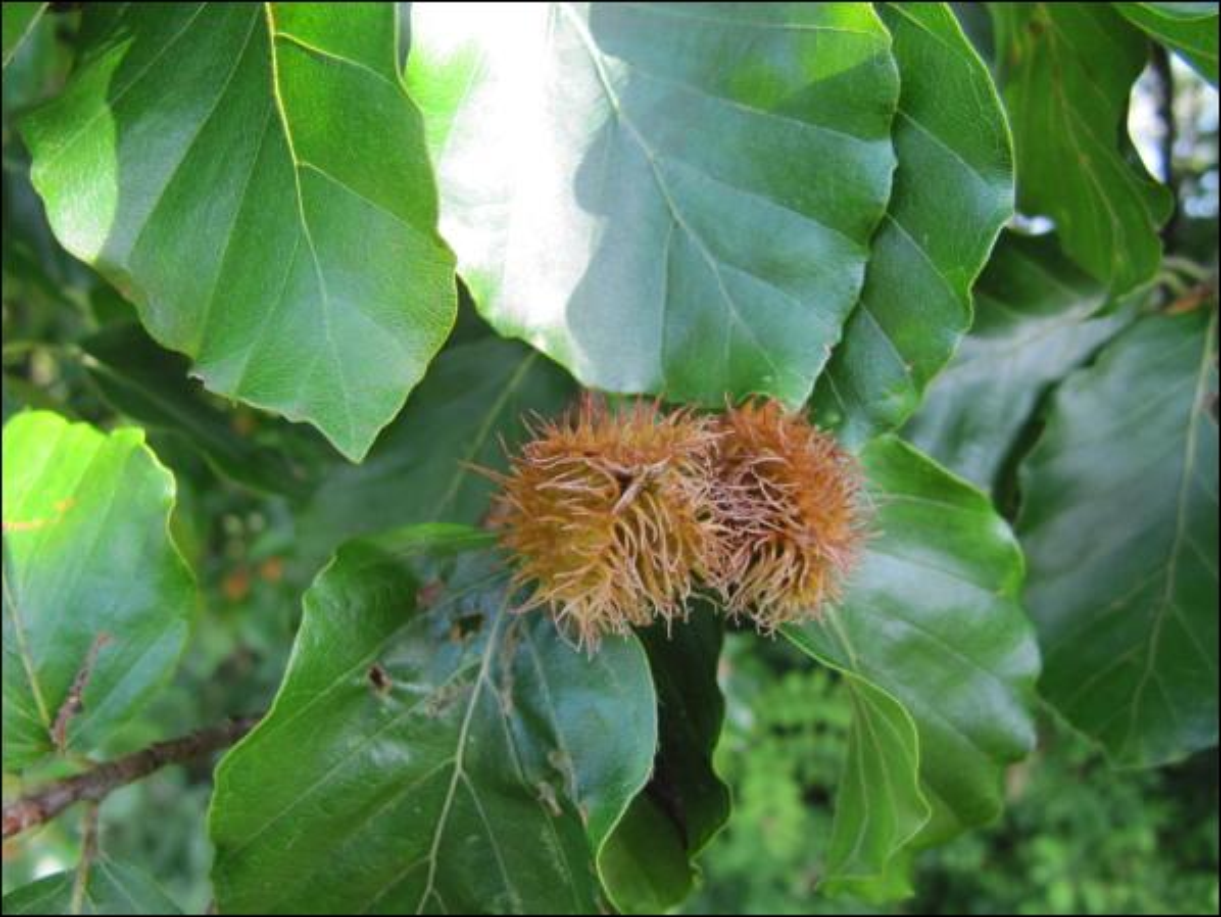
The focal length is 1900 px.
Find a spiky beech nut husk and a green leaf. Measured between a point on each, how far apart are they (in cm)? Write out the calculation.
Spiky beech nut husk: pixel (611, 515), depth ~ 22.3 cm
Green leaf: pixel (431, 746), depth ~ 24.3 cm
Gap in the image plane ~ 3.8 cm
Depth gap = 24.3 - 22.3 = 2.0 cm
Total distance = sqrt(gap in the image plane**2 + depth gap**2) = sqrt(3.8**2 + 2.0**2) = 4.3 cm
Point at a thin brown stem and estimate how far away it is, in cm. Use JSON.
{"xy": [84, 856], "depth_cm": 26.4}
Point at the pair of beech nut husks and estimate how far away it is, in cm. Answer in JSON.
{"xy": [678, 517], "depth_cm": 22.3}
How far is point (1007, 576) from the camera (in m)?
0.258
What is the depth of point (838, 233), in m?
0.226
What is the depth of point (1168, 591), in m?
0.305
